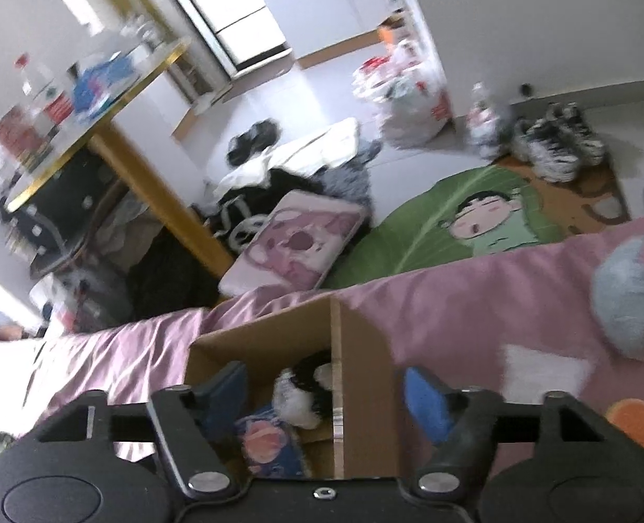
Between pixel [145, 392] and pixel [225, 105], the one lying at greater depth is pixel [225, 105].
Behind pixel [231, 331], at a greater camera distance, sits pixel [97, 190], by 0.856m.
The distance between the lens and pixel [554, 127] is 0.856m.
The distance between the lens and pixel [372, 230] is 1.091m.
Between pixel [112, 230] and pixel [145, 392], the distance is 1.128m.
The camera sees pixel [112, 230] at a depth of 1.352m.
From pixel [372, 230] to pixel [225, 105] it is 1.821m.
